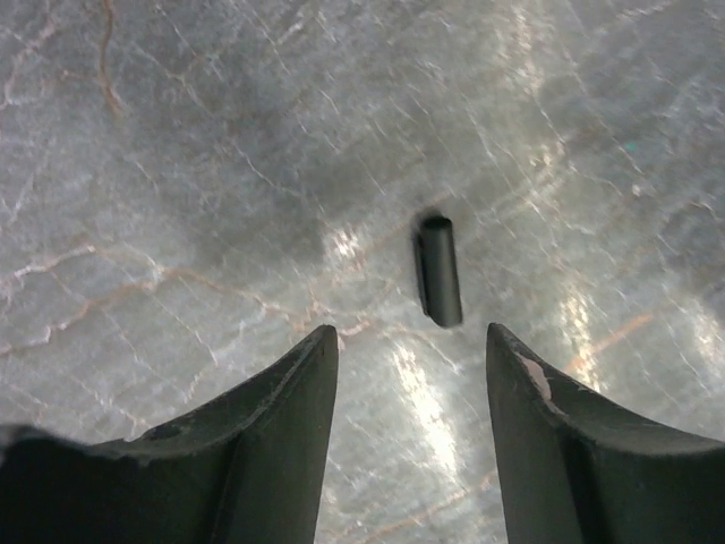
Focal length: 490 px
Measured from the camera, the farther of the spot at (40, 109) and the spot at (676, 323) is the spot at (676, 323).
The spot at (416, 397) appears at a camera distance of twenty-one centimetres.
As far as I can tell, the spot at (718, 381) is twenty-three centimetres from the camera.
Measured from the camera, the spot at (702, 207) is eighteen centimetres away.
Between the spot at (50, 101) and the spot at (710, 384), the one that comes first in depth is the spot at (50, 101).
